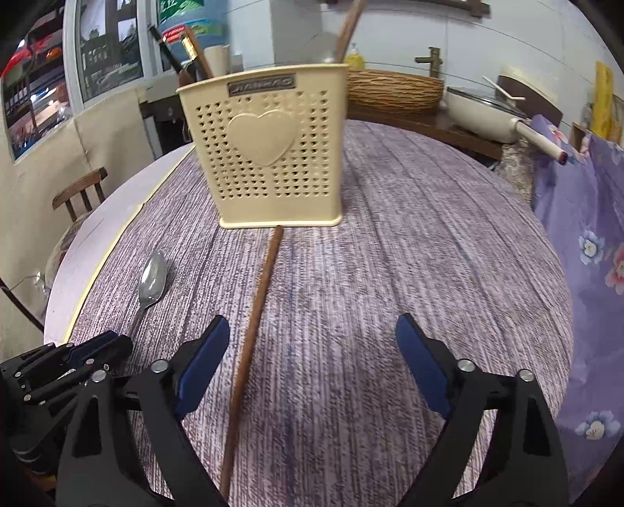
Q: Checking: how far is the brown wooden chopstick at pixel column 257, row 307 from my camera right now? Answer in a sentence.
A: The brown wooden chopstick at pixel column 257, row 307 appears at a camera distance of 17.5 cm.
Q: Given point column 211, row 339 and the holder at pixel column 272, row 152, return the one closer to the camera. Answer in a sentence.
A: Of point column 211, row 339 and the holder at pixel column 272, row 152, the shallower in depth is point column 211, row 339.
Q: which one closer to camera, point column 401, row 331 or point column 222, row 178? Answer in a sentence.
A: Between point column 401, row 331 and point column 222, row 178, the one that comes first in depth is point column 401, row 331.
Q: What's the straight distance from the holder at pixel column 272, row 152 over to the brown wooden chopstick at pixel column 257, row 307? Answer in a sentence.
A: The segment joining the holder at pixel column 272, row 152 and the brown wooden chopstick at pixel column 257, row 307 has a length of 12.6 cm.
